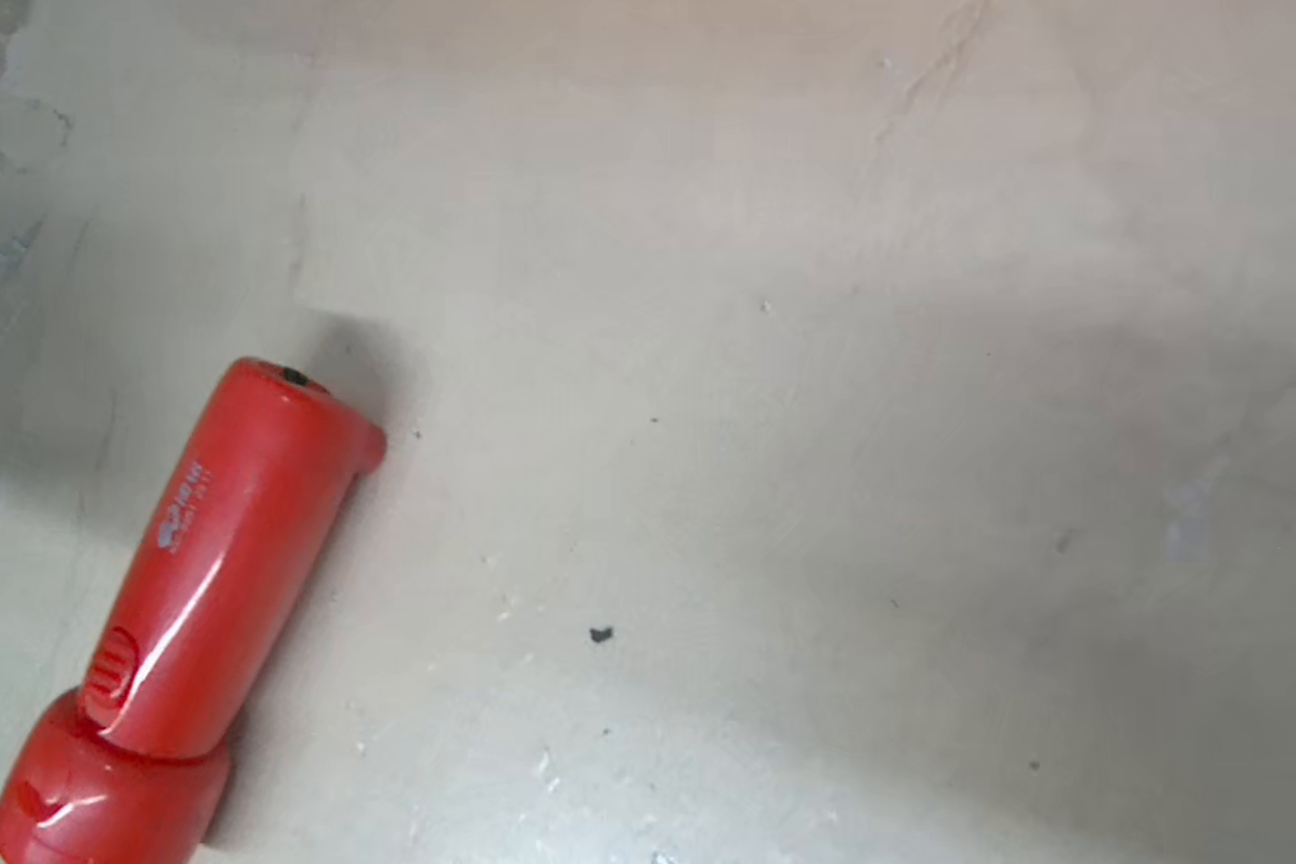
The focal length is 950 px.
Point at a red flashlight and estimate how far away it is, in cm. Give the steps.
Position in the image: (123, 766)
Opposite edges: (114, 602), (257, 673)
Apparent size = √((257 − 114)² + (673 − 602)²) = 160 px
Physical size ≈ 3.6 cm
Distance = focal length × physical size / apparent size = 950 × 3.6 / 160 = 21.4 cm
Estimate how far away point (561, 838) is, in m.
0.213
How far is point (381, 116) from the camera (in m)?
0.255
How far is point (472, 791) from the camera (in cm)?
22.3
